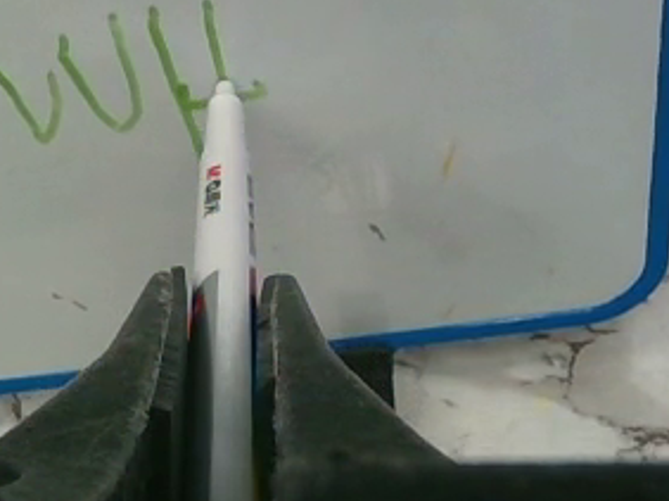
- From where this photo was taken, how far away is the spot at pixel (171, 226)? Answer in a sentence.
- From the viewpoint of this photo, the spot at pixel (171, 226) is 23.3 cm away.
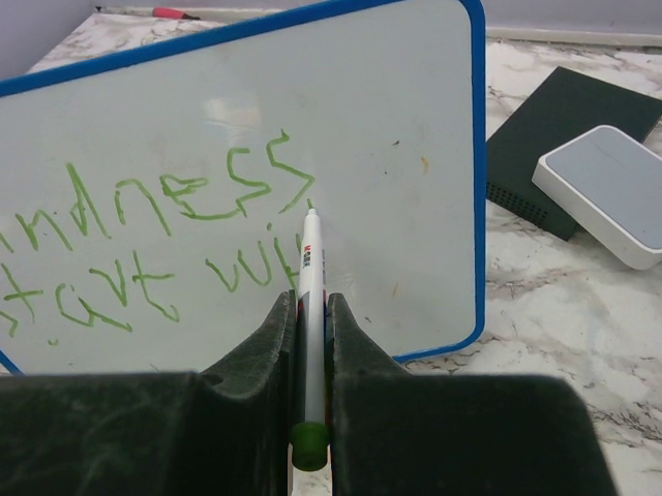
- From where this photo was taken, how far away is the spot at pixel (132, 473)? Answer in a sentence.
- From the viewpoint of this photo, the spot at pixel (132, 473) is 3.1 cm away.
